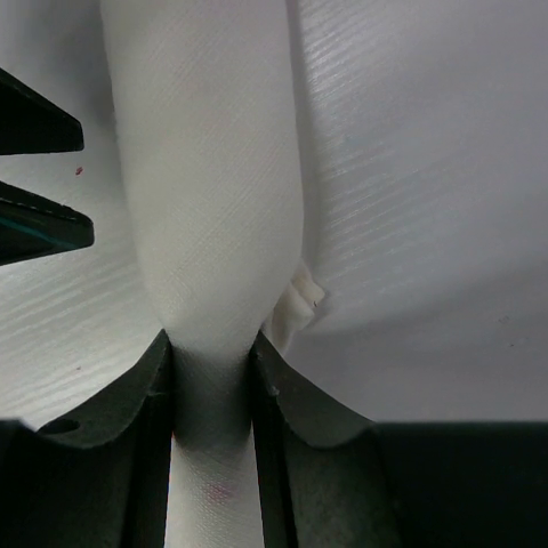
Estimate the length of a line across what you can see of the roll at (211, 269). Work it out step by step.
True span ≈ 4.3 cm
Edge pixels: (144, 278), (300, 259)
Apparent span = √((300 − 144)² + (278 − 259)²) = 157 px
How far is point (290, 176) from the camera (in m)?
0.116
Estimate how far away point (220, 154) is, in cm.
10.9
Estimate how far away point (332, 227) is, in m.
0.134
